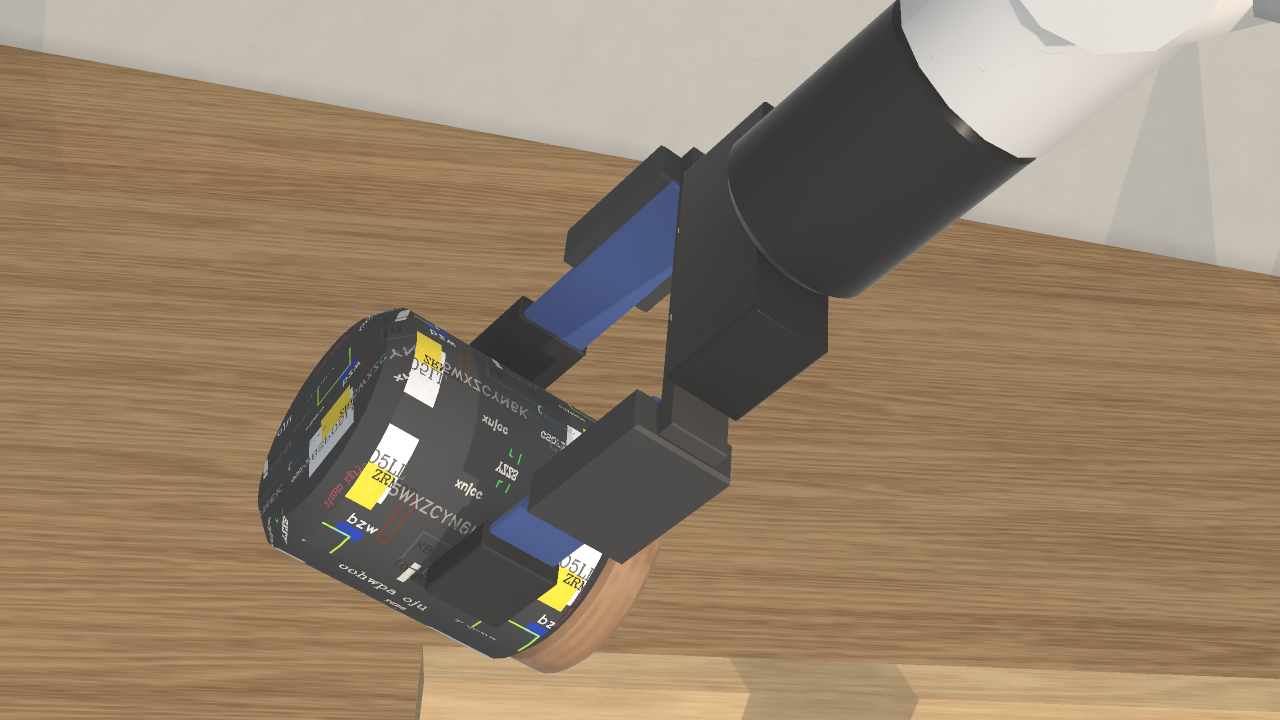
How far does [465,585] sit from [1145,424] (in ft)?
9.02

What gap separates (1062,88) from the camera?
0.43 meters

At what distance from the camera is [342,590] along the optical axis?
2.49 meters

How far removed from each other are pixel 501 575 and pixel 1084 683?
316 millimetres

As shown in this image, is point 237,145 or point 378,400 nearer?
point 378,400

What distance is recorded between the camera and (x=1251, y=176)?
3.60 meters

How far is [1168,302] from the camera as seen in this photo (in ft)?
11.59

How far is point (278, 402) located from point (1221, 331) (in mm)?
1697

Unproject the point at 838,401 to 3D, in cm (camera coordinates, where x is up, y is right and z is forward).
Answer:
(-6.6, 31.4, 306.6)

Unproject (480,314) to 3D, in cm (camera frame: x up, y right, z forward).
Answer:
(7.4, -25.8, 313.1)

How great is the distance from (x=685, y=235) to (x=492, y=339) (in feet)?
0.33

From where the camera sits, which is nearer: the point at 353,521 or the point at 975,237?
the point at 353,521

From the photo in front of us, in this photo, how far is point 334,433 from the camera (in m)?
0.55

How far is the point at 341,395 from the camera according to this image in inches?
22.18

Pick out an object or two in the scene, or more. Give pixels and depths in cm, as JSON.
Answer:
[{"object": "jar", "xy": [429, 477], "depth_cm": 54.2}]

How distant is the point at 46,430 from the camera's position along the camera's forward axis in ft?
8.81

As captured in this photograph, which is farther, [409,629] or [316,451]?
[409,629]

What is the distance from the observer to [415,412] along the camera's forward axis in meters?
0.54
